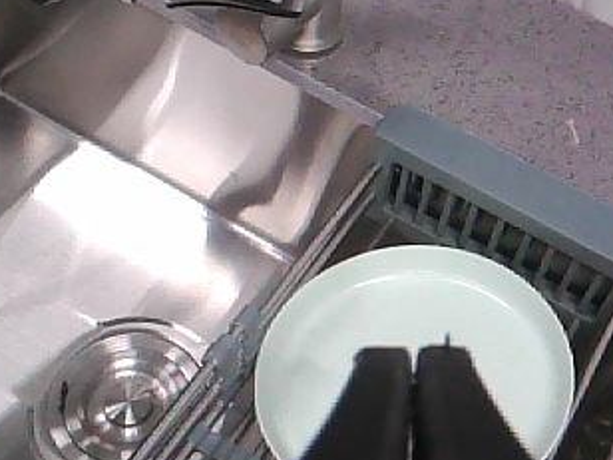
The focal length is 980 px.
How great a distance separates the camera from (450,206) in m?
0.61

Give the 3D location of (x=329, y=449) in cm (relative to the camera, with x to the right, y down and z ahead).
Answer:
(0.2, 2.0, 9.2)

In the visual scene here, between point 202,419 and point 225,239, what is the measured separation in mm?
256

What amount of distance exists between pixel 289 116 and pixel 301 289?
14.2cm

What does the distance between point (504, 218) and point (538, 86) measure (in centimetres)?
10.7

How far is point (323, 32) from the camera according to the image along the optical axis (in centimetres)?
63.3

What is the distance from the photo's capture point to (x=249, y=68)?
0.66m

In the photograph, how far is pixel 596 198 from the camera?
0.59m

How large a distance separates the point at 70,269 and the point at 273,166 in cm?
17.6

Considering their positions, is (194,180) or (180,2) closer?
(180,2)

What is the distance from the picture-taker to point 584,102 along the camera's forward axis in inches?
25.08

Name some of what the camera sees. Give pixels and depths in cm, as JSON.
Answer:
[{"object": "plate", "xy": [438, 293], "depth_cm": 60.4}]

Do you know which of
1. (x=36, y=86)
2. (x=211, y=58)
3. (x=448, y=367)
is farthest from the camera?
(x=36, y=86)

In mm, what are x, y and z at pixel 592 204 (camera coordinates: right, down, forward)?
(172, -15, 584)

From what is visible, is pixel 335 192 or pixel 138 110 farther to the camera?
pixel 138 110

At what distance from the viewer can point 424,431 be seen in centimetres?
9.6

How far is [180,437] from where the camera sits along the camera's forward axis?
0.53 meters

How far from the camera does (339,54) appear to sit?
2.133ft
